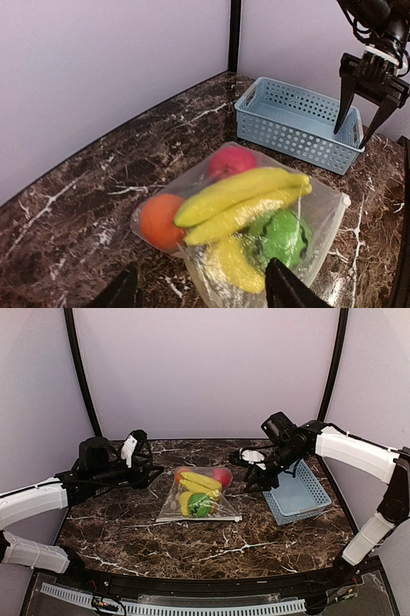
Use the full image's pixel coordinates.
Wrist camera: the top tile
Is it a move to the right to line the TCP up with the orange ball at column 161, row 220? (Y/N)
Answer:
N
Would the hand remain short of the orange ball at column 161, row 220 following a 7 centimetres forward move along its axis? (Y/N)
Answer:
Y
